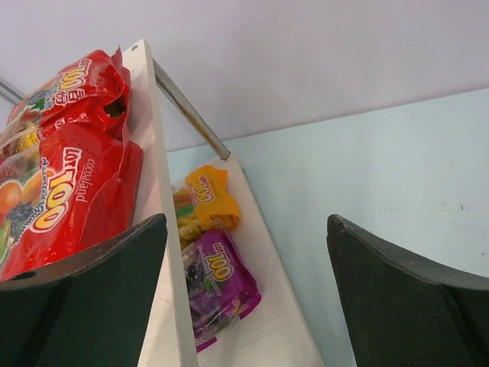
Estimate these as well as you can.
Seen from the wrist camera, the purple bag @ <221, 286> is offset from the fingertips by 1.4 in left.
The gripper's remaining advance to be level with the purple bag @ <221, 286> is 3.0 in.
